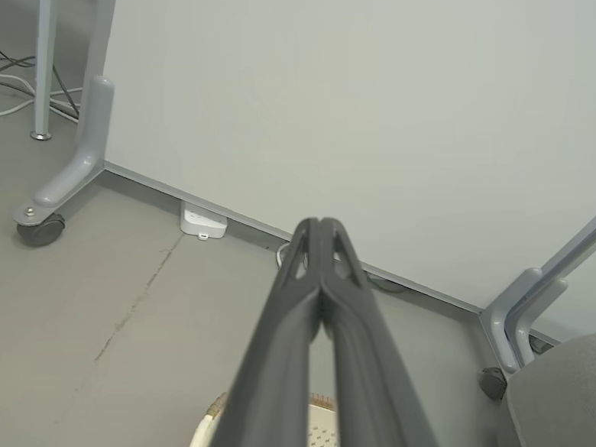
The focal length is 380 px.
quick q: the spot at (385, 224) under 59 centimeters from the cam?
Options: No | Yes
No
How far is the spot at (91, 443) to the spot at (474, 338)?
Options: 138.2 centimeters | 232.9 centimeters | 82.0 centimeters | 48.6 centimeters
82.0 centimeters
What distance is the spot at (429, 387) from the camera at?
Options: 52.1 centimeters | 74.7 centimeters | 107.0 centimeters
74.7 centimeters
Could you estimate how much farther the spot at (450, 300) is from the camera than the spot at (91, 443)?
Options: 4.9 centimeters | 9.7 centimeters | 19.5 centimeters | 39.2 centimeters
39.2 centimeters
Estimate how far from the lens the spot at (474, 338) is.
Options: 91.5 centimeters | 418.2 centimeters | 195.6 centimeters
91.5 centimeters
